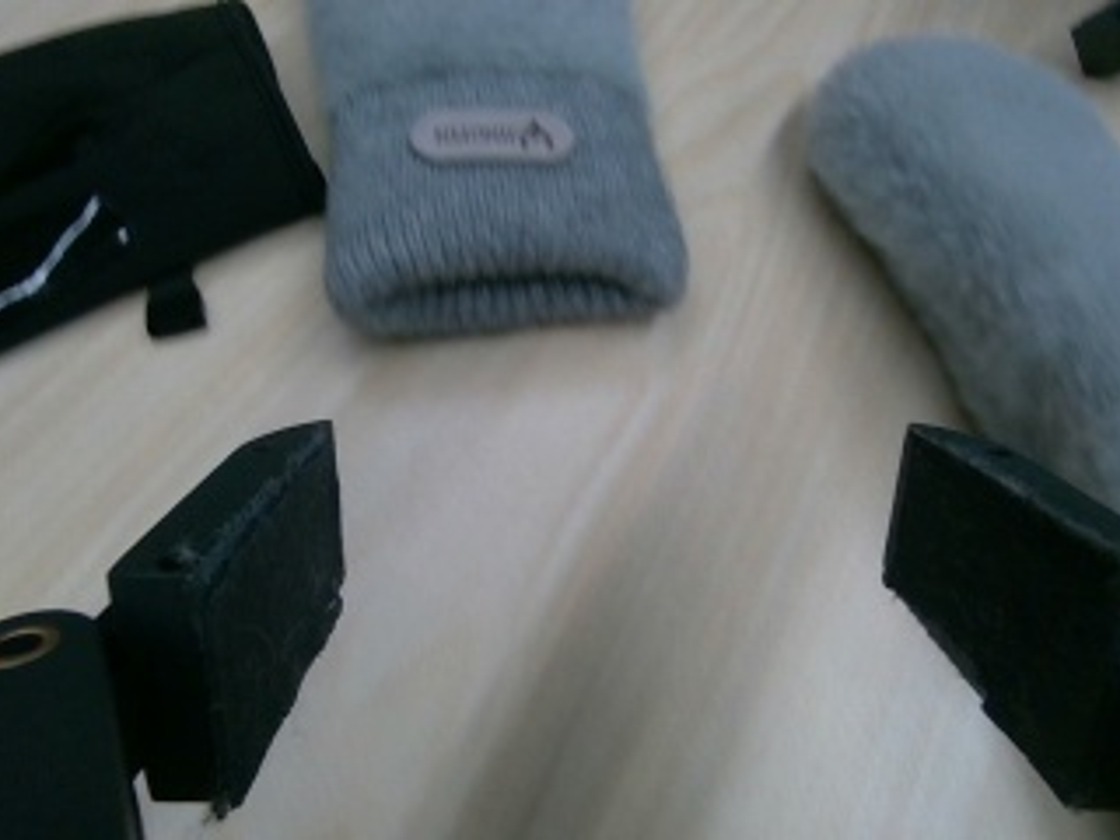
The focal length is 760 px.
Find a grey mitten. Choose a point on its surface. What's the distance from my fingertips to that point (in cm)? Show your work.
Where the fingertips would meet: pixel (614, 470), depth ≈ 11.4 cm
Grey mitten: pixel (502, 204), depth ≈ 16.7 cm
Ahead = object depth − fingertip depth = 16.7 − 11.4 = 5.3 cm
Right of the fingertips ≈ -2.0 cm
Down from the fingertips ≈ -5.5 cm
Distance = √(ahead² + right² + down²) = √(5.3² + (-2.0)² + (-5.5)²) = 7.9 cm
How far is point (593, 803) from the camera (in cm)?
14.2
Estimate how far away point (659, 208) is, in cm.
18.0
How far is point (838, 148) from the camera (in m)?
0.202
